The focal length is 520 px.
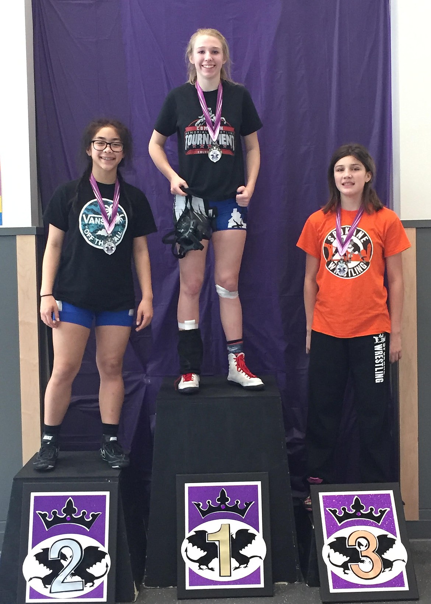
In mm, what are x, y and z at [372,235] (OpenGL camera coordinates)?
(646, 273, -2150)

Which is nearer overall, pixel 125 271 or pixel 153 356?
pixel 125 271

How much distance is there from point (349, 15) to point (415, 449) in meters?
2.04

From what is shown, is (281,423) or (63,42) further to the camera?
(63,42)

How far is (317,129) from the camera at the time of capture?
250cm

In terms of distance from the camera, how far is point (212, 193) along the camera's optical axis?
2.15 meters

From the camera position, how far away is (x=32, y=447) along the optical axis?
7.82 ft

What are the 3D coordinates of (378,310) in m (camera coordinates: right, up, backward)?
(0.67, -0.04, -2.14)

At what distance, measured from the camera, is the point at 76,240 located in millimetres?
2041

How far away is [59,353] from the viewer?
6.75 feet

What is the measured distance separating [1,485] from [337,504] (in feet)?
4.87

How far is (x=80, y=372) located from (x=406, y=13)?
7.34ft

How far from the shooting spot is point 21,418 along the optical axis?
7.78ft

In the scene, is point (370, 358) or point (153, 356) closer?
point (370, 358)

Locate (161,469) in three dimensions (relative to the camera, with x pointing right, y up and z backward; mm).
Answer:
(-207, -644, -2006)

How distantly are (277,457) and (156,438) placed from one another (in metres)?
0.47

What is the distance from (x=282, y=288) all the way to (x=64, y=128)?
1.29 meters

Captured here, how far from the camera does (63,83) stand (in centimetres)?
247

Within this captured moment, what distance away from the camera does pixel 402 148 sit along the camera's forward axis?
2.36 meters

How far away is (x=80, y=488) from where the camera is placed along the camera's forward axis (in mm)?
1942

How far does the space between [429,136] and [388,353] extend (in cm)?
100
